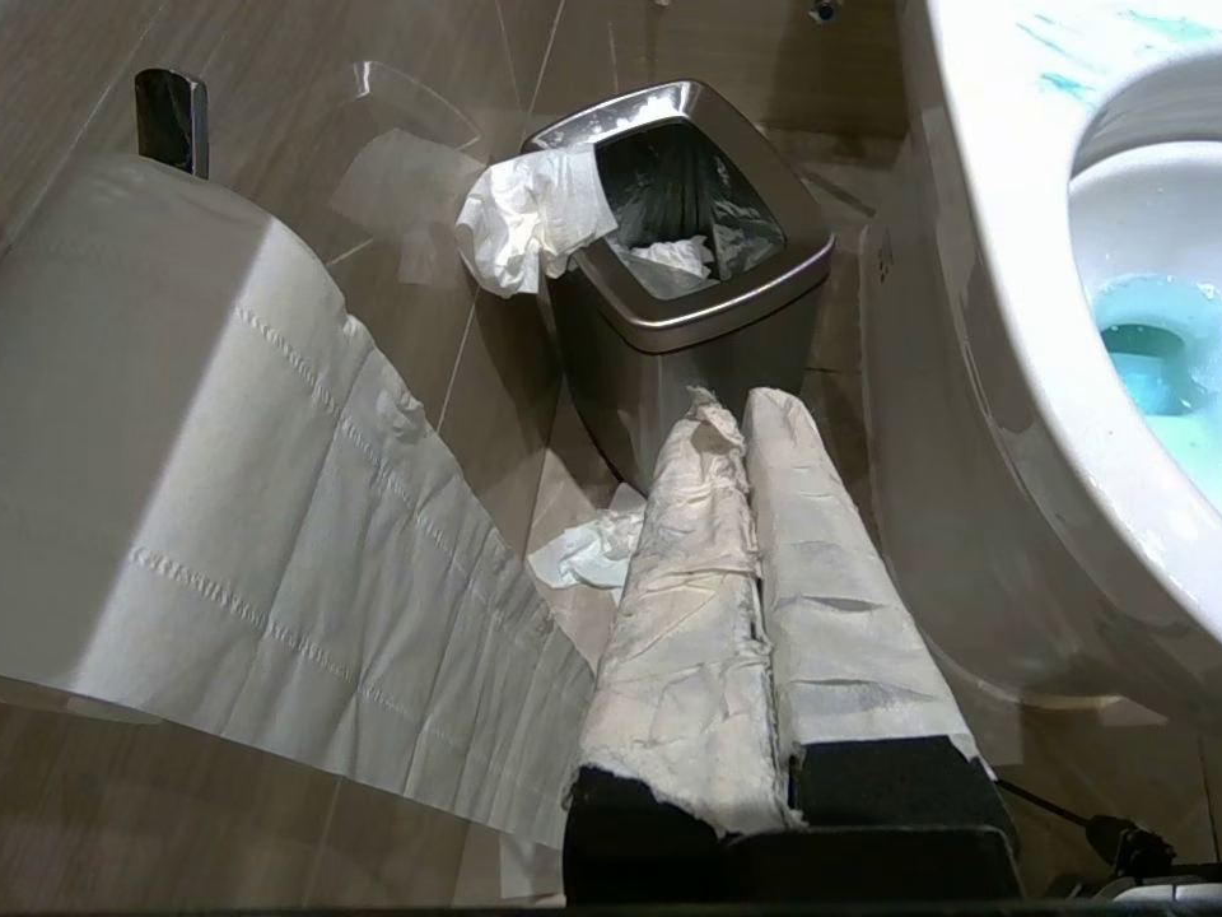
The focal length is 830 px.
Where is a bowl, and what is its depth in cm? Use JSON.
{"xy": [989, 255], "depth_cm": 42.1}
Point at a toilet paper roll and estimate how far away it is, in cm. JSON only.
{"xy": [98, 422], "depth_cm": 15.5}
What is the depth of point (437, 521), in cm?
26.8
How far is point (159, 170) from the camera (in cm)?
17.4
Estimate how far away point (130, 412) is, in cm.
15.8
